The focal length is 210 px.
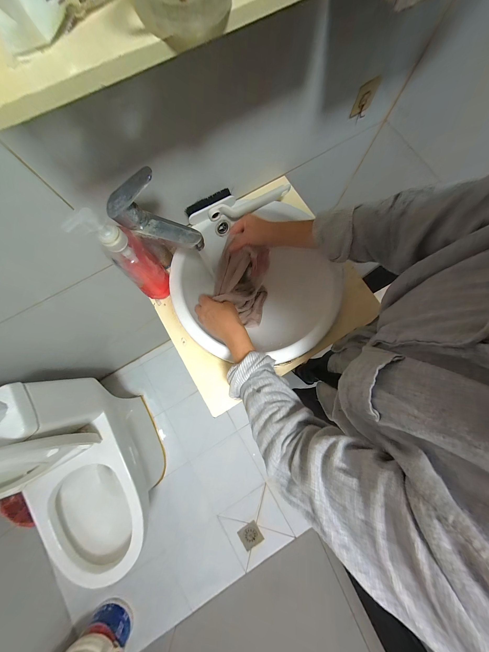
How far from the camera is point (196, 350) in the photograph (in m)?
0.467

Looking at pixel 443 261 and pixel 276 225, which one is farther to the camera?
pixel 276 225

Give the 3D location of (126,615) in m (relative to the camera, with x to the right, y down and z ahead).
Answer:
(-0.581, 1.424, 1.029)

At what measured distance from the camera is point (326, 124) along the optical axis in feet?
1.602

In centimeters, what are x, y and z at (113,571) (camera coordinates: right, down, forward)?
(-45.9, 85.9, 73.1)

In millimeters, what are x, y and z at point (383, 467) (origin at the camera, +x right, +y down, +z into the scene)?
(114, 116, 172)

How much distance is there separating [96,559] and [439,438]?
1.210 metres

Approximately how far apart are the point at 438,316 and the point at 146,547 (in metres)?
1.638

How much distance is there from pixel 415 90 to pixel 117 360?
145.4 centimetres

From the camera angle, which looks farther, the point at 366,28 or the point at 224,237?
the point at 224,237

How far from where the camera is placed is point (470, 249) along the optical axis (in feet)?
0.688

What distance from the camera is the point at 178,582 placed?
111.4cm

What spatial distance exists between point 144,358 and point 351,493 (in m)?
1.245

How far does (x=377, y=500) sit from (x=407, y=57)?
2.486 ft

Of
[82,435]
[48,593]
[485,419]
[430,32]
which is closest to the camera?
[485,419]

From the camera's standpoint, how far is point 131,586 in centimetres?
106.5

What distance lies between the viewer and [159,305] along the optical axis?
0.481m

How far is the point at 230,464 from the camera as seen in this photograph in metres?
1.273

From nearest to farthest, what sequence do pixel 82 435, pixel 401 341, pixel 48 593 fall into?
pixel 401 341 → pixel 82 435 → pixel 48 593

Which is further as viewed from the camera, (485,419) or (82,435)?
(82,435)

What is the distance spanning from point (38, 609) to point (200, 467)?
0.849m

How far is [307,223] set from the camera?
0.395 meters

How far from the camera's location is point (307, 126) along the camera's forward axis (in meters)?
0.476
